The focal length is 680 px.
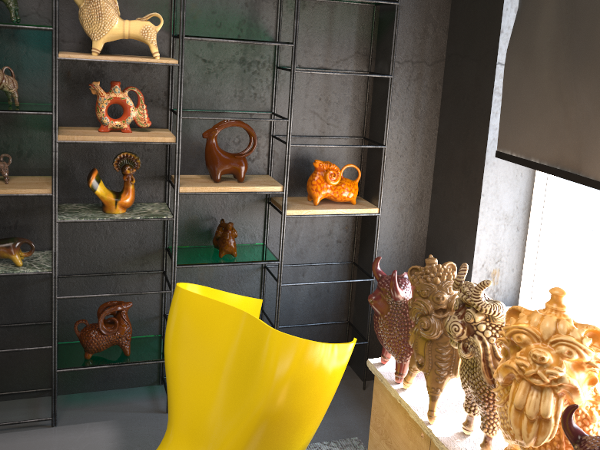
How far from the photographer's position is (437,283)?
7.38 feet

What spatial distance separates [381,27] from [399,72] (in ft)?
0.86

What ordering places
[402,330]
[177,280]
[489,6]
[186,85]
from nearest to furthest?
[402,330] < [489,6] < [186,85] < [177,280]

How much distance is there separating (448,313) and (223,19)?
5.63 feet

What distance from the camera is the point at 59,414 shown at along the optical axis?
3.20 m

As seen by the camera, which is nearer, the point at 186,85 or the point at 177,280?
the point at 186,85

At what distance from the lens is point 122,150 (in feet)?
10.2

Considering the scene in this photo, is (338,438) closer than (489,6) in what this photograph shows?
No

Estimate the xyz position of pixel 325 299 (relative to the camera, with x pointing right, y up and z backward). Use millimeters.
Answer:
(136, -392, -3672)

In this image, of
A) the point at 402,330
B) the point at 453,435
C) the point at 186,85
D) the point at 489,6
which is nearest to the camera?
the point at 453,435

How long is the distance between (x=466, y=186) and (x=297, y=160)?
0.84 meters

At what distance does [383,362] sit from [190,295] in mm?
840

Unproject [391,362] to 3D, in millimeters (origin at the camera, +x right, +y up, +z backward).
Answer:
(359, -535, -2722)

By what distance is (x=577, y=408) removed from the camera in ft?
5.64

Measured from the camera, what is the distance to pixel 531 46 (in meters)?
2.67

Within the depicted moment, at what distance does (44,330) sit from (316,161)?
150 cm

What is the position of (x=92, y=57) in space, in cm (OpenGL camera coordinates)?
(-84, 68, -272)

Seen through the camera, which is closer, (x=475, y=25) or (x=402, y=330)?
(x=402, y=330)

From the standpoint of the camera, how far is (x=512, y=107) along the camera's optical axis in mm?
2816

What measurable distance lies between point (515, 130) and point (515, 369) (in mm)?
1380

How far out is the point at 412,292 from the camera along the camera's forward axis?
2.32 metres

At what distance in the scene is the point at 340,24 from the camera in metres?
3.28

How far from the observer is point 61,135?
277 centimetres
